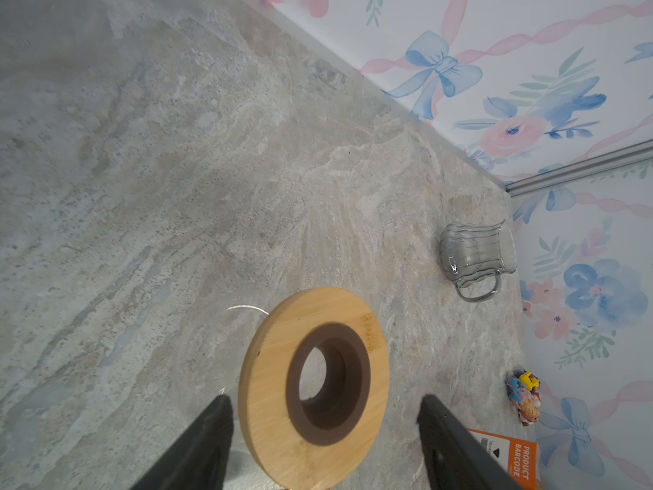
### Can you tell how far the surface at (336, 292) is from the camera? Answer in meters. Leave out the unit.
0.17

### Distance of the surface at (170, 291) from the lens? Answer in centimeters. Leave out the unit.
22

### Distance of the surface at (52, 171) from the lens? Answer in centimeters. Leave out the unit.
19

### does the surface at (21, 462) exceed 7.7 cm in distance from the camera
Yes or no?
Yes.

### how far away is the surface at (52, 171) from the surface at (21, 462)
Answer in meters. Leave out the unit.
0.17

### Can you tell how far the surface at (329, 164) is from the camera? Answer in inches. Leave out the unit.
14

